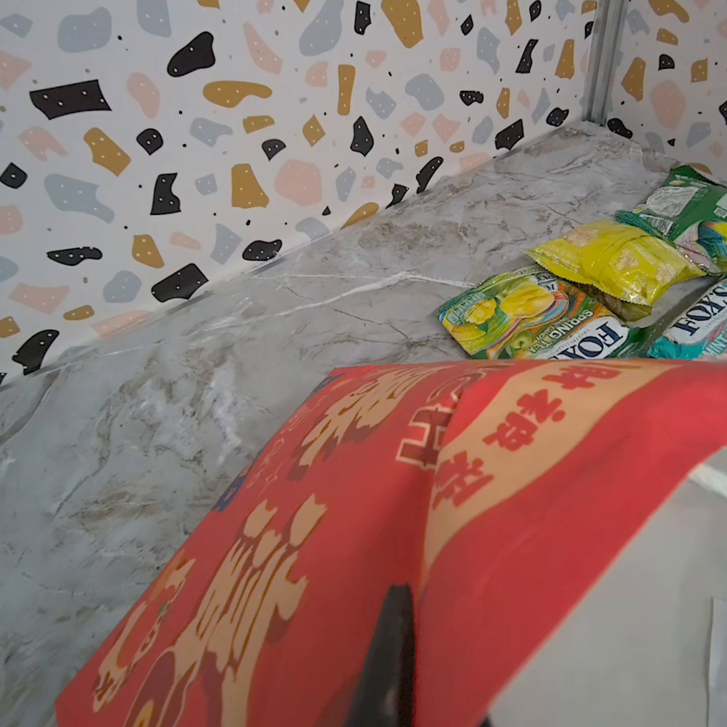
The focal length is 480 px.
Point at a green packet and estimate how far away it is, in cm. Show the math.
Pixel: (526, 316)
Edge pixels: (437, 312), (611, 312)
Apparent size = 611 − 437 = 174 px
Real size ≈ 15.9 cm
Depth = focal length × real size ÷ apparent size = 480 × 15.9 ÷ 174 = 43.9 cm
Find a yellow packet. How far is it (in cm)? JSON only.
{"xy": [607, 253], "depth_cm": 45.5}
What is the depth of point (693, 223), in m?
0.49
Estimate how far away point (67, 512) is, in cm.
36.5
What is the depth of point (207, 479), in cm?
37.6
